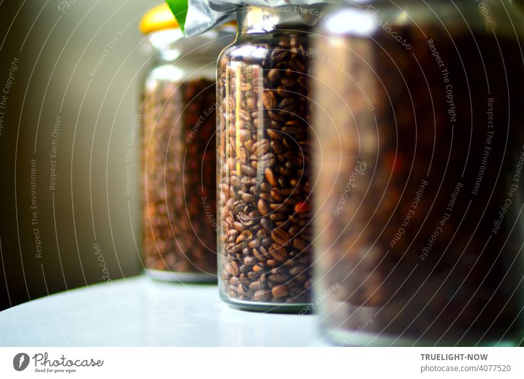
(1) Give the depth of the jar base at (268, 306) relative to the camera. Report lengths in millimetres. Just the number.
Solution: 513
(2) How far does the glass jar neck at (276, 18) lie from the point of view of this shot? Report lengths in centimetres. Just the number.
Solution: 52.0
